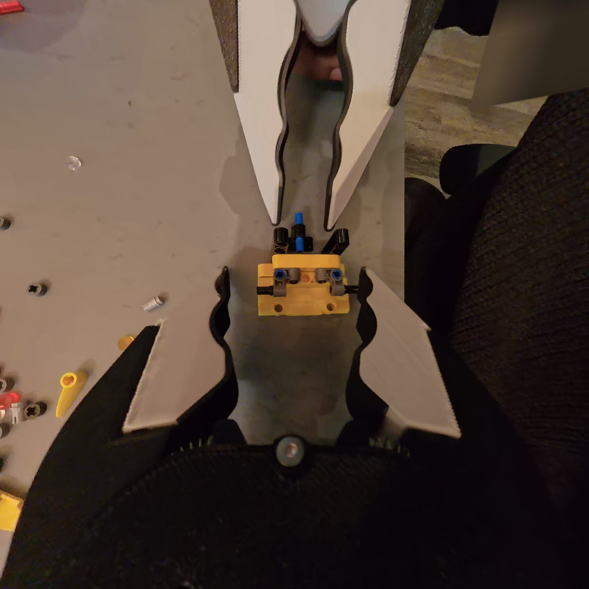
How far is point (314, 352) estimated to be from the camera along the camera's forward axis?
153 millimetres

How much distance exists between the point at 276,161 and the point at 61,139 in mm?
145

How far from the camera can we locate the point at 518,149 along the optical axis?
15.6 cm

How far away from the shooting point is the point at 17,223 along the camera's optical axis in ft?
0.468

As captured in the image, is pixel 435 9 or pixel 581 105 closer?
pixel 435 9

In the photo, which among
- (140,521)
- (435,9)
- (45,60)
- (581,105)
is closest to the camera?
(140,521)

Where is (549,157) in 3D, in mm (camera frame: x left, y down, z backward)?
(-144, -77, -139)

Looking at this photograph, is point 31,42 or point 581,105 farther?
point 31,42

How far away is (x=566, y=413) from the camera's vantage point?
0.440 ft

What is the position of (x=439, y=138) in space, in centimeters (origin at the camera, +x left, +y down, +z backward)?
(-68.9, -74.0, -117.3)

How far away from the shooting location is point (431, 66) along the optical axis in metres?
1.262

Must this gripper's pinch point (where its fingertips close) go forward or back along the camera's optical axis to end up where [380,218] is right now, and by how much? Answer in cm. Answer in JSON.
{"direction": "forward", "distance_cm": 2.6}

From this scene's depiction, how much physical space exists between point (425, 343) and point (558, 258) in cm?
11.8

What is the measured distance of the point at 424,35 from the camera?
0.103 m

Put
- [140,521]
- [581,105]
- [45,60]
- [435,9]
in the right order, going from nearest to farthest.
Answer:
[140,521]
[435,9]
[581,105]
[45,60]

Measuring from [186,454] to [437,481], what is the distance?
5.0 centimetres

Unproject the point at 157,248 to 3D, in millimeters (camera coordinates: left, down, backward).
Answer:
(84, -28, -152)

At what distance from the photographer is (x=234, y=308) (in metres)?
0.151

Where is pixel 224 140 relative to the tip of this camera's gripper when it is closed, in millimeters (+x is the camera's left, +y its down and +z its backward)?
(49, -94, -21)

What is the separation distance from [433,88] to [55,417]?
5.745ft

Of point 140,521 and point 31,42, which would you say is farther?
point 31,42

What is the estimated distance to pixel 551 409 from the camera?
13.9cm

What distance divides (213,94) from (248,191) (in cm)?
8.1

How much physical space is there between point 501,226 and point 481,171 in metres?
0.230

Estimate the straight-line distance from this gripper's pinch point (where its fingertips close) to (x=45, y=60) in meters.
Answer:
0.220

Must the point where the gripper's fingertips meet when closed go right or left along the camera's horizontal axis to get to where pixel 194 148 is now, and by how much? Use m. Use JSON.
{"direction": "left", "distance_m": 0.069}

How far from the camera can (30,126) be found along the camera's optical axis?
15.5cm
